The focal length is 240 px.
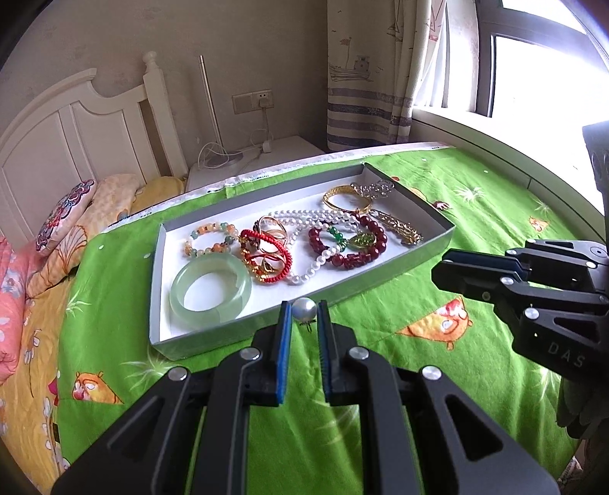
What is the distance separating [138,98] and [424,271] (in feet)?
3.494

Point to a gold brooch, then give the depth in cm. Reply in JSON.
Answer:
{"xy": [398, 226], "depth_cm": 24.7}

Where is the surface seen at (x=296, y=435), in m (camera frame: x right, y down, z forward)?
(-0.005, 0.121, 0.117)

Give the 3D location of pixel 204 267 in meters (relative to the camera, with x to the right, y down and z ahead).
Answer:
(-0.098, 0.020, 0.218)

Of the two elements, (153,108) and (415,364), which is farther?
(153,108)

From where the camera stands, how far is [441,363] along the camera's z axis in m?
0.141

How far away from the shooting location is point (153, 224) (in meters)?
0.313

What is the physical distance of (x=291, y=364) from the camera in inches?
6.14

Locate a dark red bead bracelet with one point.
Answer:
[350,244]

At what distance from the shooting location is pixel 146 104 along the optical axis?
657mm

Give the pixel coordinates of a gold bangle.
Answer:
[346, 200]

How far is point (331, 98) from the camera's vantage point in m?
0.742

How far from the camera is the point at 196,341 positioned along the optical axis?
149 millimetres

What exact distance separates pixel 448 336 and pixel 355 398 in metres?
0.135

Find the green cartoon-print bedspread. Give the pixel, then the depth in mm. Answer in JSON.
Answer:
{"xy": [382, 305], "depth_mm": 186}

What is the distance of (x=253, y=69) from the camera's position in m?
0.770

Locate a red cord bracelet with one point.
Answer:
(267, 255)

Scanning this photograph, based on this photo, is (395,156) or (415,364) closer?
(415,364)

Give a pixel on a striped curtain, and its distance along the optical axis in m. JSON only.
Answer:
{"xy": [367, 109], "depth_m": 0.706}

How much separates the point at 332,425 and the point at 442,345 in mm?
103

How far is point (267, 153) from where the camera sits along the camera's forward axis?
86.6cm

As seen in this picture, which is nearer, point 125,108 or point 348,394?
point 348,394

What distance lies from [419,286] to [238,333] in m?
0.159
